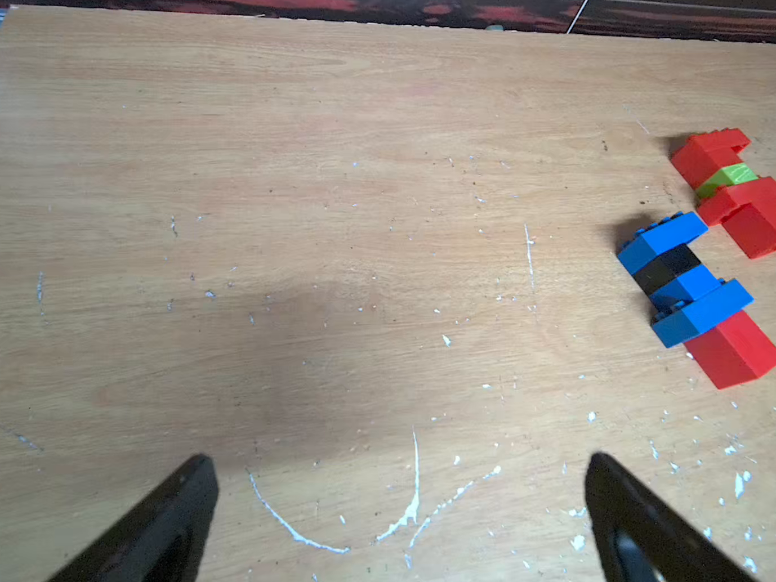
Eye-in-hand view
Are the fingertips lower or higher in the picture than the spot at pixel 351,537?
higher
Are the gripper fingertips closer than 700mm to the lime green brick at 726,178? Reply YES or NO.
YES
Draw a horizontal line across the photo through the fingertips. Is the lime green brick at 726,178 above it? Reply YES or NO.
YES
